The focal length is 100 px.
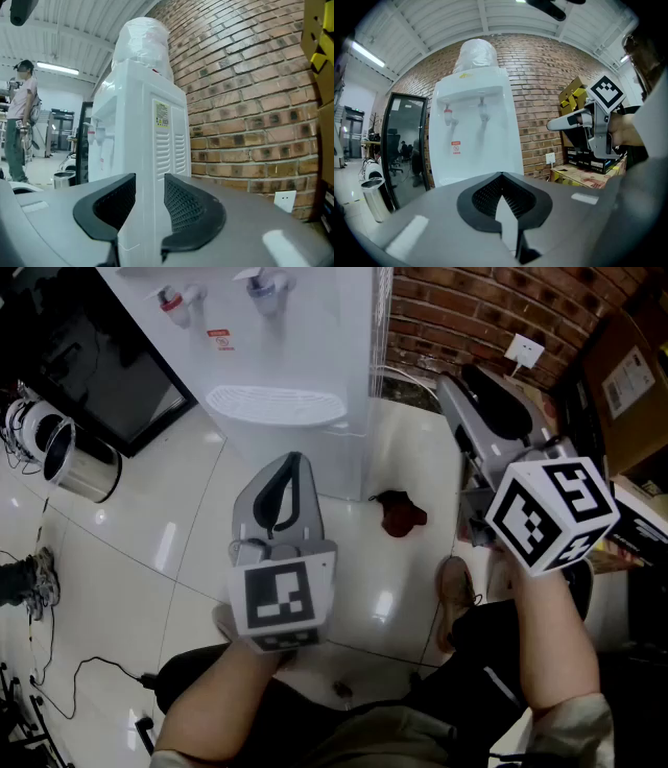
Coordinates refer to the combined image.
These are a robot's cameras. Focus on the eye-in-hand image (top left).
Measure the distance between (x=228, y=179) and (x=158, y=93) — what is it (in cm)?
43.8

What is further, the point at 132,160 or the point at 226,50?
the point at 226,50

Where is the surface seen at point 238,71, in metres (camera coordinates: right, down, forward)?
(0.329, -0.263, 0.378)

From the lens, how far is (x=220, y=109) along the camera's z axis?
17.40 inches

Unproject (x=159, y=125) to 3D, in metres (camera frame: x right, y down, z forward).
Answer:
(-0.019, -0.022, 0.262)

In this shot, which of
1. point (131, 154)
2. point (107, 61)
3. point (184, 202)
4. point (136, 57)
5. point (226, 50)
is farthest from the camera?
point (107, 61)

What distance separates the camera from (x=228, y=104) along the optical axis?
1.377 feet

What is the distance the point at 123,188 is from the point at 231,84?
0.53 meters

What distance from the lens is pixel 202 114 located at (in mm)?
498

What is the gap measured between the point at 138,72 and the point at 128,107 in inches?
3.93

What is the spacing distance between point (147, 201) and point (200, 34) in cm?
84.1

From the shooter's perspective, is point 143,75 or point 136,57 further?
point 136,57

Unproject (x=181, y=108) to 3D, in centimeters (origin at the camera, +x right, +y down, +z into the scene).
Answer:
(5.2, -8.5, 36.2)

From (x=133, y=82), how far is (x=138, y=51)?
0.669 feet

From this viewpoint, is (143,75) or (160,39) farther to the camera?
(160,39)

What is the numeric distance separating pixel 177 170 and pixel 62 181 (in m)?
1.09

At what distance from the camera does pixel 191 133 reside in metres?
0.53

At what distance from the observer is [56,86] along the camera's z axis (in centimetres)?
209.9

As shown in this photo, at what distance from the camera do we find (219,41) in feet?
1.35

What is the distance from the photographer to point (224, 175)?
1.374 feet

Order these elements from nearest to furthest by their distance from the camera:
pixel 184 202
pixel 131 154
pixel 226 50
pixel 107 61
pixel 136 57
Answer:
pixel 184 202 → pixel 131 154 → pixel 136 57 → pixel 226 50 → pixel 107 61

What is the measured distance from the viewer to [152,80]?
0.26 metres

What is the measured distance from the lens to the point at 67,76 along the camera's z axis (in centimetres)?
226.6
